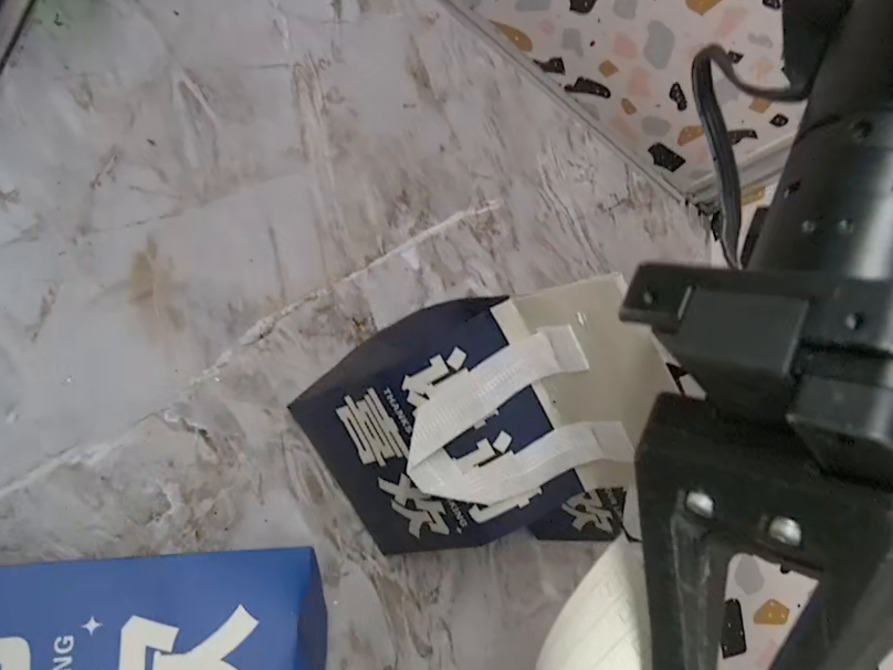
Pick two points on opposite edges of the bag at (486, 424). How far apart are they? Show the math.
Actual size ≈ 13.4 cm
Edges: (465, 299), (505, 534)
Apparent size = √((505 − 465)² + (534 − 299)²) = 238 px
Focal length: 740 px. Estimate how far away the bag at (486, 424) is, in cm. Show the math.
Distance from the camera = focal length × actual size ÷ apparent size = 740 × 13.4 ÷ 238 = 41.7 cm
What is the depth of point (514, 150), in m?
0.73
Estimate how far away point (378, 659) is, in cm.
50.2
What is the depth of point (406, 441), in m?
0.44
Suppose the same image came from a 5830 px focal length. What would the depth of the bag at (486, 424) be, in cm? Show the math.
Distance from the camera = focal length × actual size ÷ apparent size = 5830 × 13.4 ÷ 238 = 328.2 cm
